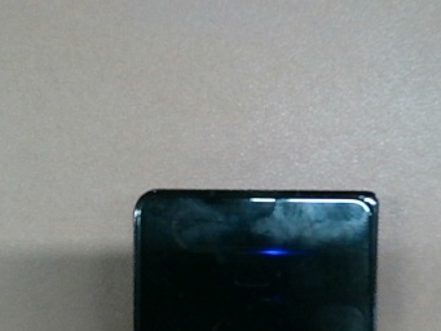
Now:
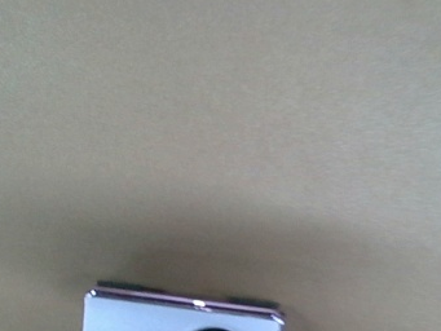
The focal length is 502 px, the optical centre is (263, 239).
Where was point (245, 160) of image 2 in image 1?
[139, 113]
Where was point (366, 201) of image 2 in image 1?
[294, 117]
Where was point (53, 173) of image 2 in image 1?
out of view
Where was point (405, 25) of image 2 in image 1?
out of view
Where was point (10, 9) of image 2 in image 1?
out of view
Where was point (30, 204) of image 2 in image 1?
out of view
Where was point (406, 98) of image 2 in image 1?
out of view
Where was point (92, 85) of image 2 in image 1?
out of view
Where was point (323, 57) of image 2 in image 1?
out of view
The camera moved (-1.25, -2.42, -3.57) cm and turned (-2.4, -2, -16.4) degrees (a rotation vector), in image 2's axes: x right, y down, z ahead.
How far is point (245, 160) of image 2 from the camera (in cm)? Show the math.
Match in image 1: (139, 113)
Lens distortion: small
With the camera's turn undone = (139, 113) rotated by (2.4, 2, 16.4) degrees = (199, 64)
Shift in y = 64 - 160 = -96 px
Pixels from centre = 64 - 239 = -175 px
Depth = (focal length · move down - pixels from centre · move ahead) / shift = (502 · (-2.42) - (-175) · (-3.57)) / (-96) = (-1214.84 - 624.75) / (-96) = -1839.59 / (-96) = 19.2 cm
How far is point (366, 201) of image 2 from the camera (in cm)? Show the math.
Match in image 1: (294, 117)
Lens distortion: small
With the camera's turn undone = (294, 117) rotated by (2.4, 2, 16.4) degrees = (349, 111)
Shift in y = 111 - 201 = -90 px
Pixels from centre = 111 - 239 = -128 px
Depth = (focal length · move down - pixels from centre · move ahead) / shift = (502 · (-2.42) - (-128) · (-3.57)) / (-90) = (-1214.84 - 456.96) / (-90) = -1671.8 / (-90) = 18.6 cm
